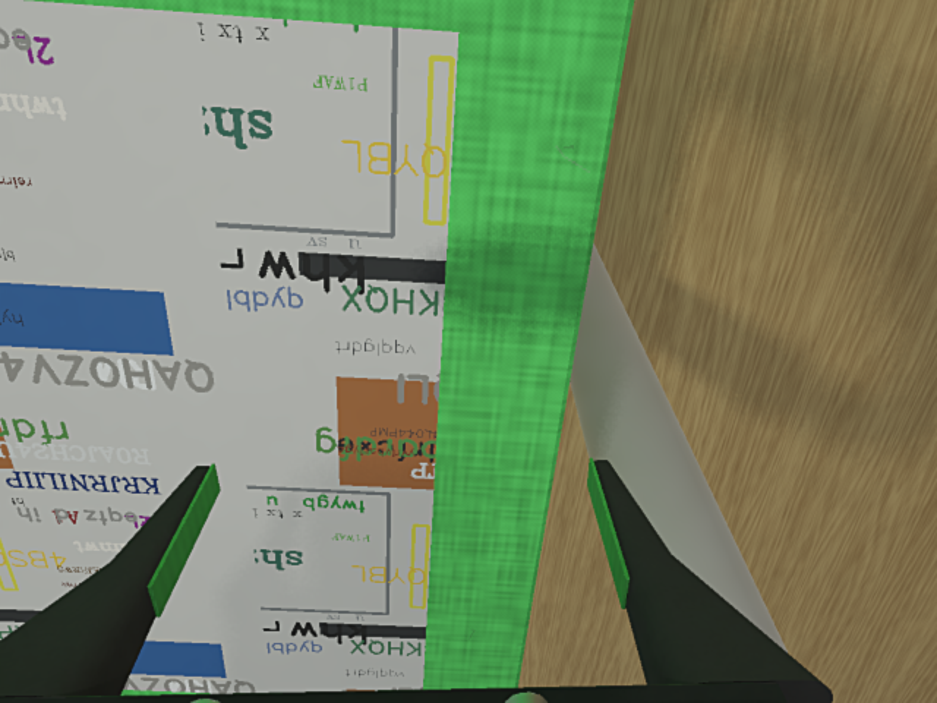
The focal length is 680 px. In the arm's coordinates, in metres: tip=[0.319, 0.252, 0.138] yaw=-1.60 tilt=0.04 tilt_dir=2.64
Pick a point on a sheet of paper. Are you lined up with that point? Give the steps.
Sheet of paper: at (226, 328)
Where the gripper would land: (430, 259)
Error right in the image ≈ -0.071 m
Error up in the image ≈ -0.025 m
Image right, in the arm's axes = (cos(yaw), sin(yaw)) = (cos(-1.60), sin(-1.60)) = (-0.029, -1.000)
Image up, in the arm's axes = (-sin(yaw), cos(yaw)) = (1.000, -0.029)
Move = error right × image right + error up × image up = -0.071 × (-0.029, -1.000) + (-0.025) × (1.000, -0.029) = (-0.023, 0.072) m
Goal = tip + move = (0.319, 0.252) + (-0.023, 0.072) = (0.296, 0.324) m
Distance to move = √((-0.023)² + 0.072²) = 0.076 m
Lined up (within 0.02 m)? 0.076 ≥ 0.02, so no
